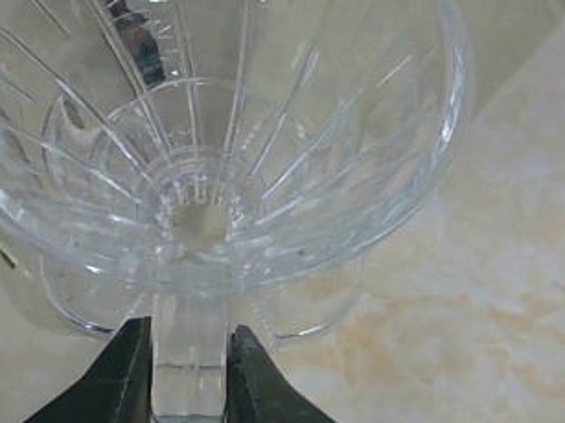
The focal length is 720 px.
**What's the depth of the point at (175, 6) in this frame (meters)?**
0.172 m

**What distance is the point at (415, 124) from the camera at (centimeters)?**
16.2 cm

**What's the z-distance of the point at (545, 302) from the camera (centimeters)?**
43.9 cm

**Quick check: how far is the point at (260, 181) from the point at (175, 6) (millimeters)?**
46 mm

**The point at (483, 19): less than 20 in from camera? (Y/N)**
Y

